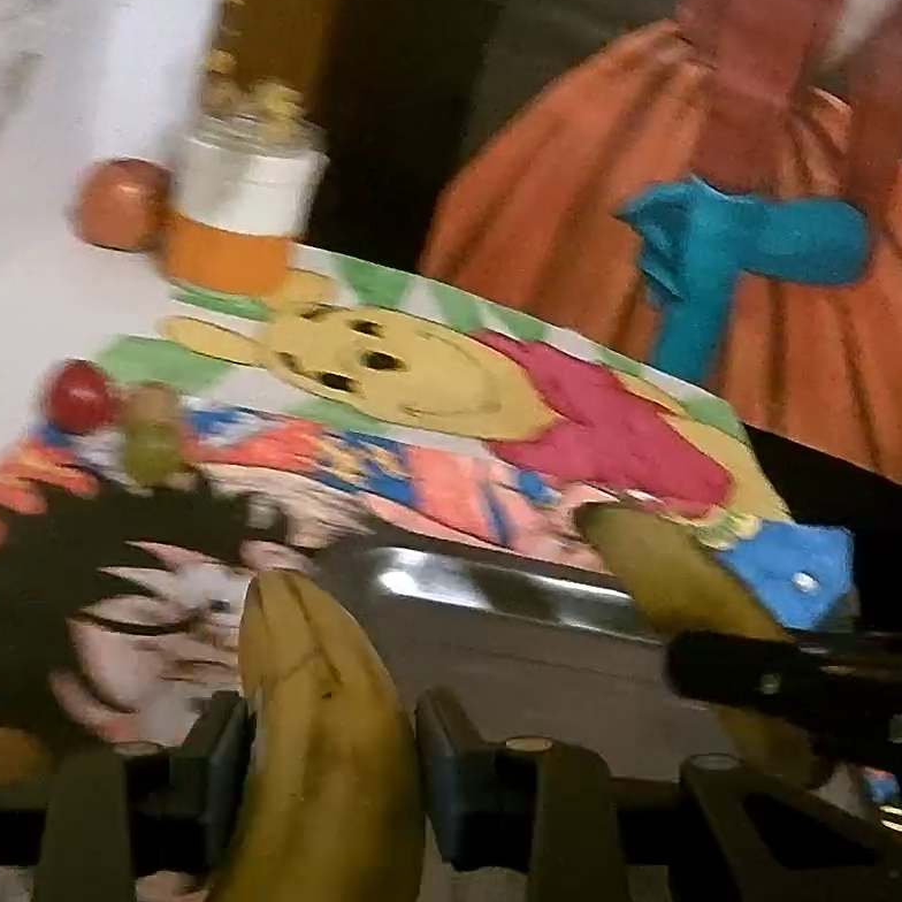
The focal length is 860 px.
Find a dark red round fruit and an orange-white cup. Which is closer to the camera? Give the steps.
Dark red round fruit: at (82, 399), depth: about 34.7 cm
Orange-white cup: at (236, 223), depth: about 48.6 cm
Depths: 34.7 < 48.6
Closer to the camera: dark red round fruit
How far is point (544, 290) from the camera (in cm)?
80.5
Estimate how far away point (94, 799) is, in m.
0.087
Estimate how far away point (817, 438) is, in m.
0.815
